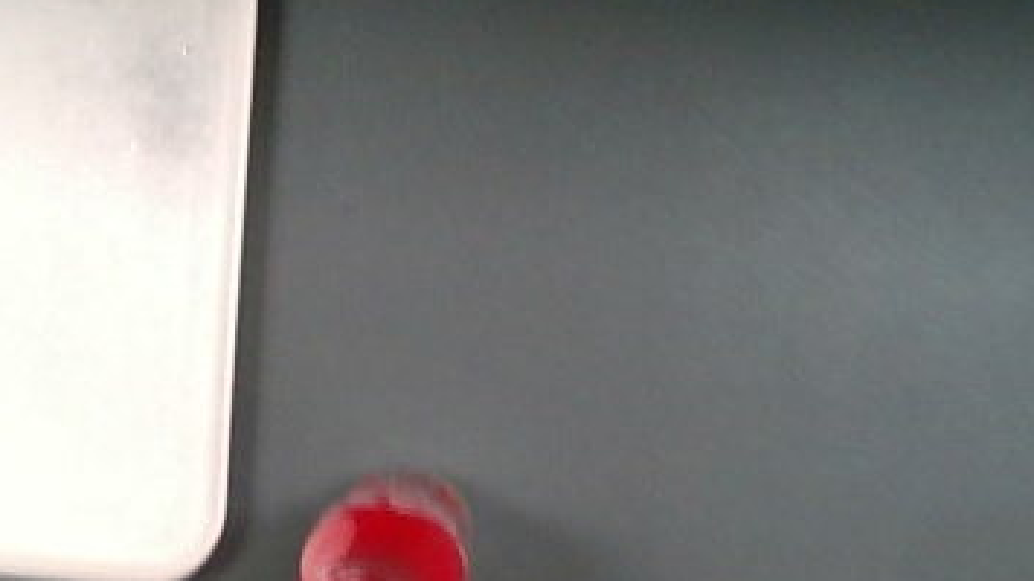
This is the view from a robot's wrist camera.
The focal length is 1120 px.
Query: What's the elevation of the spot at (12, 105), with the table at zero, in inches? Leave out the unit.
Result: 0.0
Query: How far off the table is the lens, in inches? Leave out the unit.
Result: 18.0
